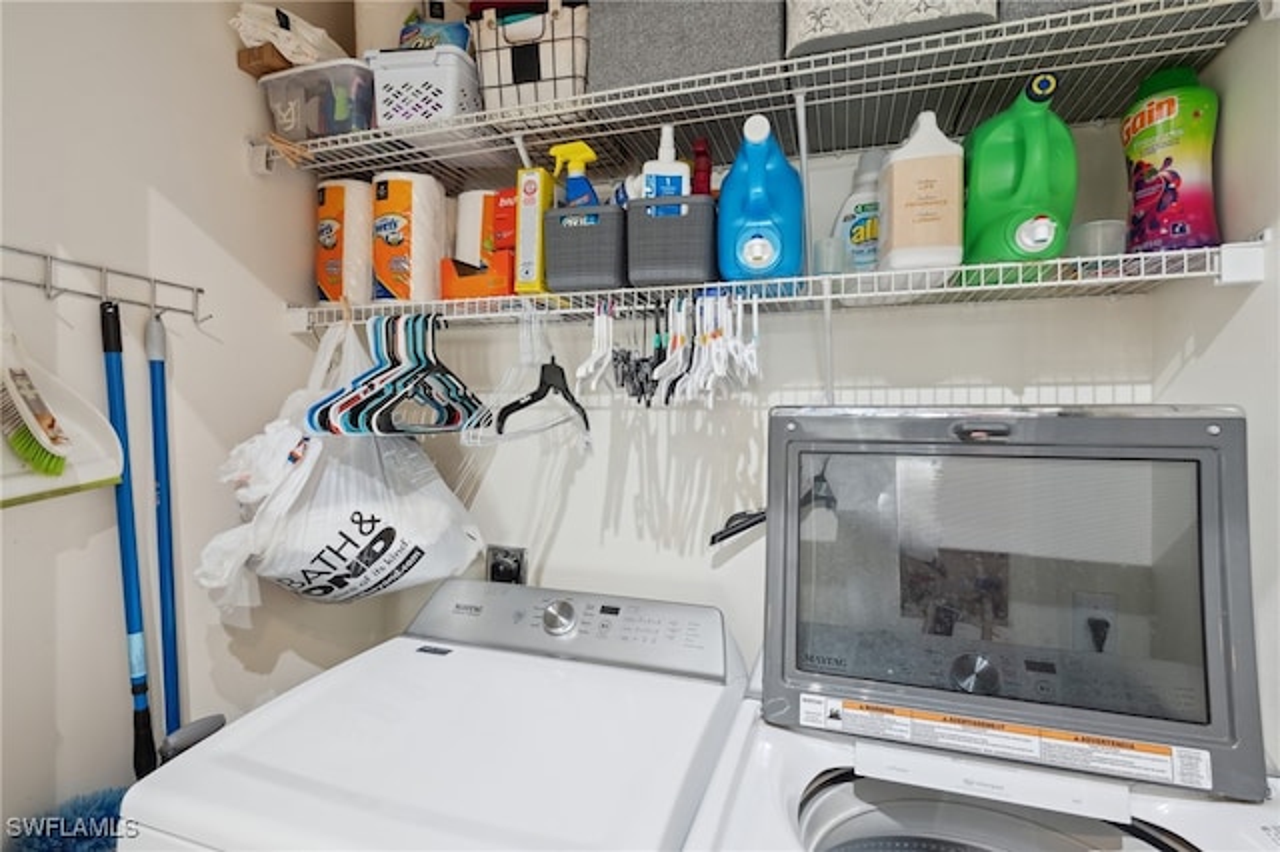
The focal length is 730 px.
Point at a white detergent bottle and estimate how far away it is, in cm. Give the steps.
Location: (923, 201)
Edge pixels: (917, 269), (931, 113)
Span in the image = sqrt((931 - 917)**2 + (269 - 113)**2) = 157 px
Physical span ~ 26.2 cm
Distance from the camera = focal length * physical span / span in the image = 730 * 26.2 / 157 = 121.8 cm
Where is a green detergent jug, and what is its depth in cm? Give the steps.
Location: (1021, 181)
Edge pixels: (1005, 261), (1039, 75)
Span in the image = sqrt((1039 - 1005)**2 + (261 - 75)**2) = 189 px
Physical span ~ 30.9 cm
Distance from the camera = focal length * physical span / span in the image = 730 * 30.9 / 189 = 119.3 cm
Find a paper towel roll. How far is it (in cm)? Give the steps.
Location: (409, 237)
Edge pixels: (409, 173), (409, 301)
Span in the image = 301 - 173 = 128 px
Physical span ~ 27.2 cm
Distance from the camera = focal length * physical span / span in the image = 730 * 27.2 / 128 = 155.1 cm
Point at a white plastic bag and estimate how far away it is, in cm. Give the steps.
Location: (335, 505)
Edge pixels: (241, 505), (461, 505)
Span in the image = 461 - 241 = 220 px
Physical span ~ 43.0 cm
Distance from the camera = focal length * physical span / span in the image = 730 * 43.0 / 220 = 142.7 cm
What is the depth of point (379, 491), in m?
1.463
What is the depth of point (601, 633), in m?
1.364
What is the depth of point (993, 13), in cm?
113.0
